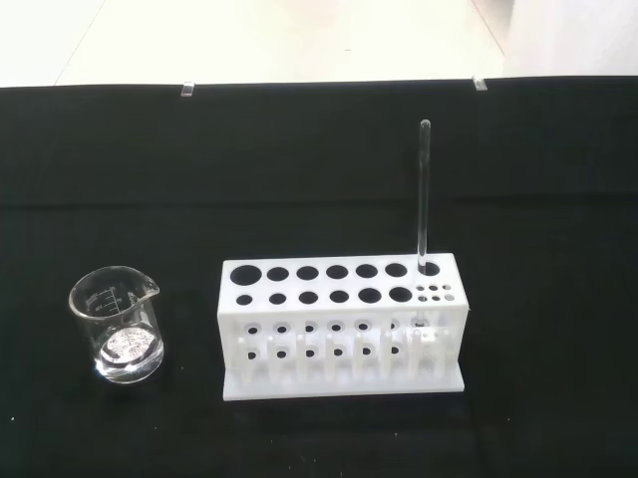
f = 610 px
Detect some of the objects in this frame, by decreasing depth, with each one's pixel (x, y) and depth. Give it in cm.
- clear glass beaker: [113, 307]; 60.0 cm
- white test tube rack: [392, 324]; 57.7 cm
- glass stirring rod: [425, 128]; 48.8 cm

